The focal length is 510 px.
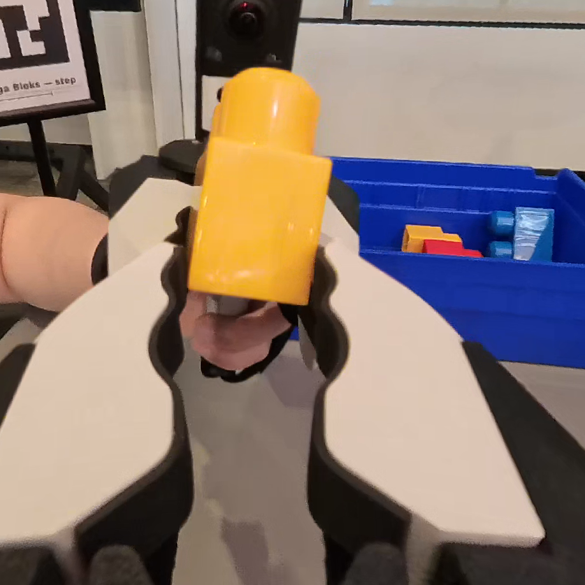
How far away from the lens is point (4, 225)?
1.334ft

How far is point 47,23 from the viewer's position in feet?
2.679

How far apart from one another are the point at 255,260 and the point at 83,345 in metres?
0.047

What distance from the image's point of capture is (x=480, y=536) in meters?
0.066

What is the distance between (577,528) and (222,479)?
0.966ft

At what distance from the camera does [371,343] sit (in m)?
0.095

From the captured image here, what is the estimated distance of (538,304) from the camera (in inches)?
15.89

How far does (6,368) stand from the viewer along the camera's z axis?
0.085 metres

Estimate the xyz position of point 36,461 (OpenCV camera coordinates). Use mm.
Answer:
(-36, 23, 70)

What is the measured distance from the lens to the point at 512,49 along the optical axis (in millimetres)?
2615

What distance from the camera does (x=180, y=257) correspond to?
0.120 m

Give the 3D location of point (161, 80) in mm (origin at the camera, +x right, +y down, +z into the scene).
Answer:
(-685, -1090, 2542)

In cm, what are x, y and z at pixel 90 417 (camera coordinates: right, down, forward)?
(-3.1, 1.9, 7.7)

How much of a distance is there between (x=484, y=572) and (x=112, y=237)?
0.138 meters

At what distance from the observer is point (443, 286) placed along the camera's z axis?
15.80 inches
